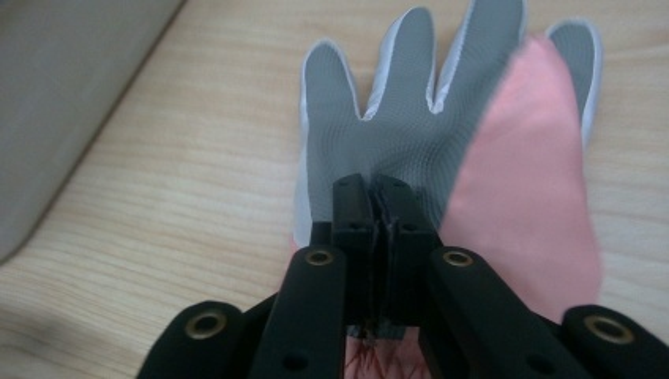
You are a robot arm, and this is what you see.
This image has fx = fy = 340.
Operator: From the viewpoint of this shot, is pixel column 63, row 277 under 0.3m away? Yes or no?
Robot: yes
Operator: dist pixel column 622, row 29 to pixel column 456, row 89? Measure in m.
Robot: about 0.094m
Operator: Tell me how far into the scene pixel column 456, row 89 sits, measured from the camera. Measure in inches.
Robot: about 5.8in
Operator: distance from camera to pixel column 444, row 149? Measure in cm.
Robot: about 14.0cm
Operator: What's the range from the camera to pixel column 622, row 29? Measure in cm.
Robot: about 16.4cm
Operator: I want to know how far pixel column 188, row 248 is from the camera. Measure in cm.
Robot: about 16.0cm
